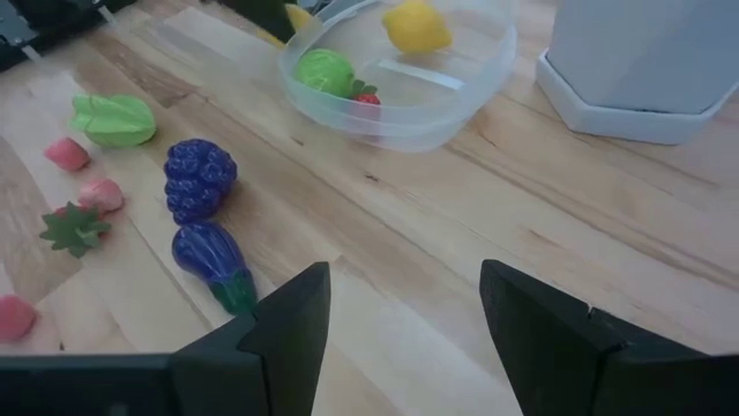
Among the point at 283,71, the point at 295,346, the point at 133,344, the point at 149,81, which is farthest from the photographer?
the point at 149,81

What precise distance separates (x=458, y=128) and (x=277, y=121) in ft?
0.525

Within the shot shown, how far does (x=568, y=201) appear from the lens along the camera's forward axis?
0.244 metres

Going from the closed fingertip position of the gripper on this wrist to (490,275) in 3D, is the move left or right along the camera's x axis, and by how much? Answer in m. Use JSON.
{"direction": "right", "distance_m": 0.021}

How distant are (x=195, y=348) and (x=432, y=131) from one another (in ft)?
0.722

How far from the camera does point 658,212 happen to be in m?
0.229

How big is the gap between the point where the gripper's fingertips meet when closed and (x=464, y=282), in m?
0.126

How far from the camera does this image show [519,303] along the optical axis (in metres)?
0.082

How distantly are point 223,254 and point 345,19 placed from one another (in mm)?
247

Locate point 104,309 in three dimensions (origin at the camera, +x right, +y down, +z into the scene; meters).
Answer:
(-0.182, 0.068, 0.254)

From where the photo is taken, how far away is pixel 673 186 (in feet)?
0.778

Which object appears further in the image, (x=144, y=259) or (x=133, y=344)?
(x=144, y=259)

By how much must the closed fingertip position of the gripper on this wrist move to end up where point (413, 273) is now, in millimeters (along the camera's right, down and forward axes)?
(16, 21, 123)

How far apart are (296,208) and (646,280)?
22.3 centimetres

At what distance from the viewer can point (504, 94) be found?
0.310 meters

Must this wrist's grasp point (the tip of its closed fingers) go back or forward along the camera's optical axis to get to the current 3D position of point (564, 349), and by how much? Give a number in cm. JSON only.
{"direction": "back", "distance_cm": 4.2}

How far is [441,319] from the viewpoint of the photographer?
0.700 feet

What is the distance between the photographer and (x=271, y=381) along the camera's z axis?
61 millimetres

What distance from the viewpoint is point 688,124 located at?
0.782 ft

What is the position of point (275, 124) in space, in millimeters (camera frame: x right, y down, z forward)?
(-86, -77, 337)

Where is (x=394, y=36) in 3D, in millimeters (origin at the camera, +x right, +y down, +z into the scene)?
(21, -153, 332)

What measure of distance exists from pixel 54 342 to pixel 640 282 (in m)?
0.363

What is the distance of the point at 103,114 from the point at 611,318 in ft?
1.296

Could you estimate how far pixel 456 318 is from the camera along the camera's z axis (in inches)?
8.37

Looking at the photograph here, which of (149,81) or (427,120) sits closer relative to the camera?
(427,120)

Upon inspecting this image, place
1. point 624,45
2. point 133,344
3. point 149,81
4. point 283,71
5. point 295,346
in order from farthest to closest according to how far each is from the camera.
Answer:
1. point 149,81
2. point 283,71
3. point 133,344
4. point 624,45
5. point 295,346
